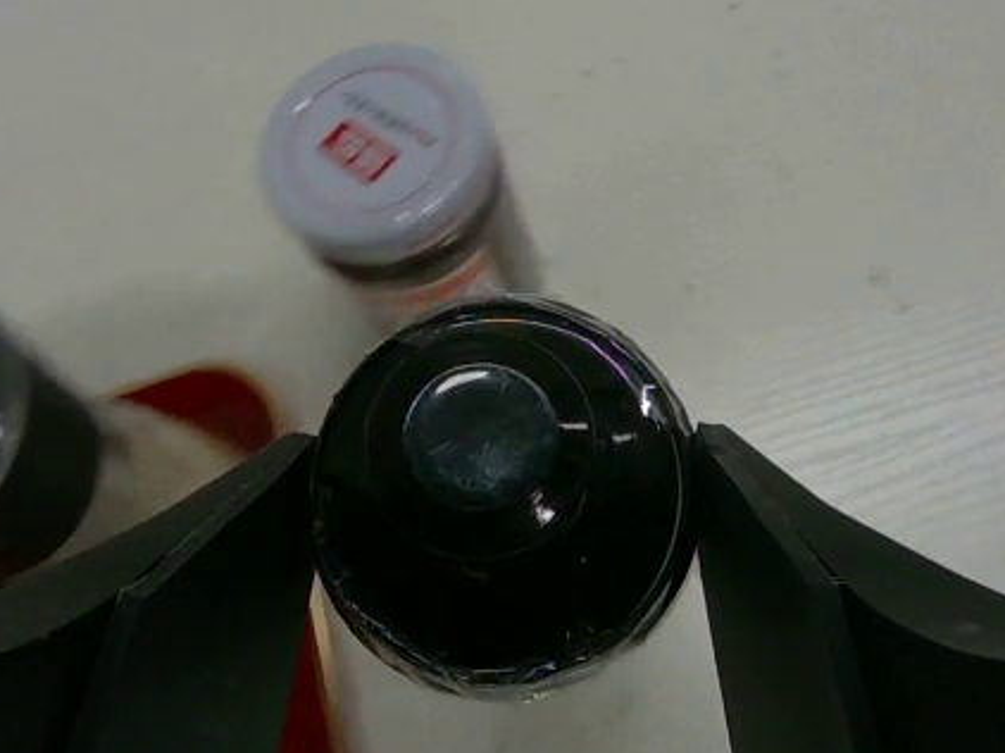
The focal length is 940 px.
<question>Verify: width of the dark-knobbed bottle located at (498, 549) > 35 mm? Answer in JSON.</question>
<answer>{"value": true}</answer>
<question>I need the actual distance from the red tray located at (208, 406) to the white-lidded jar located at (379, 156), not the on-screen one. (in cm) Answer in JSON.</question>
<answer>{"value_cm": 12.6}</answer>
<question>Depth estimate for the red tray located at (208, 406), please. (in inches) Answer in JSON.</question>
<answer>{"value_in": 12.4}</answer>
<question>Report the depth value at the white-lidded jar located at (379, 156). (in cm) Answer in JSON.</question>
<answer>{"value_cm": 23.9}</answer>
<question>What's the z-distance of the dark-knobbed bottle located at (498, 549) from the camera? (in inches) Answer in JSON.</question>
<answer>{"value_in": 4.9}</answer>
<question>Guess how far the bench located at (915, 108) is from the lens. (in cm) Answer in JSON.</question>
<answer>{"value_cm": 32.7}</answer>
